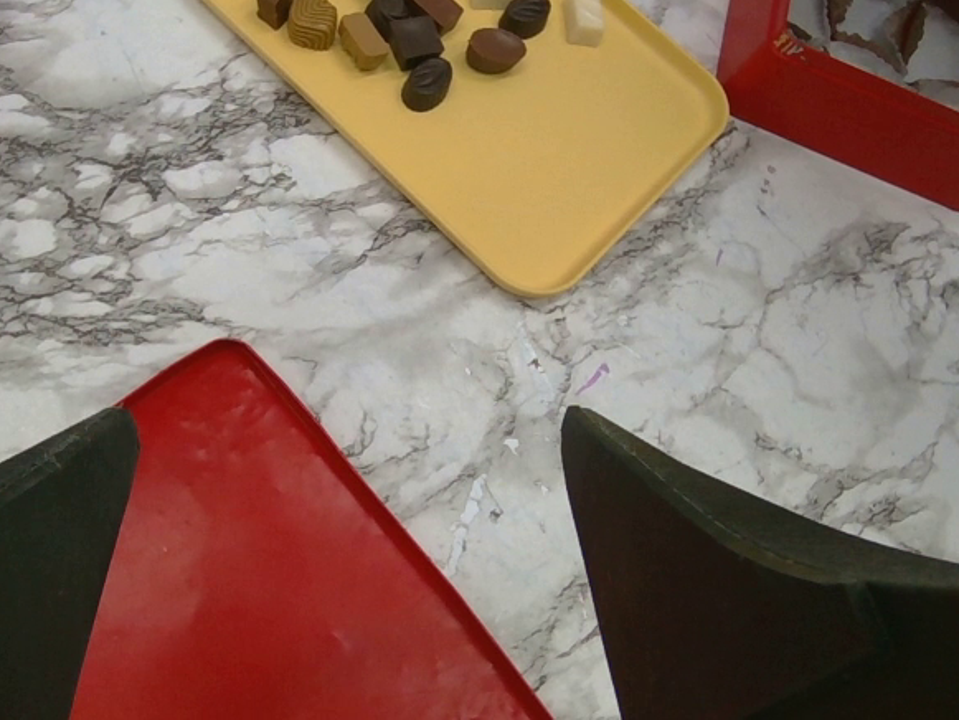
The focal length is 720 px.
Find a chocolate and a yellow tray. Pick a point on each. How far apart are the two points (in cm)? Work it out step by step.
Chocolate: at (429, 80), depth ≈ 41.2 cm
Yellow tray: at (557, 142), depth ≈ 43.3 cm
Offset across the image ≈ 8.4 cm
Depth offset = 43.3 - 41.2 = 2.1 cm
Distance = √(offset across the image² + depth offset²) = √(8.4² + 2.1²) = 8.7 cm
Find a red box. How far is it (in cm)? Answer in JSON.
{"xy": [804, 96], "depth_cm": 43.9}
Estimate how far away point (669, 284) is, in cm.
41.7
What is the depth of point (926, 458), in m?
0.411
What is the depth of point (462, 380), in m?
0.373
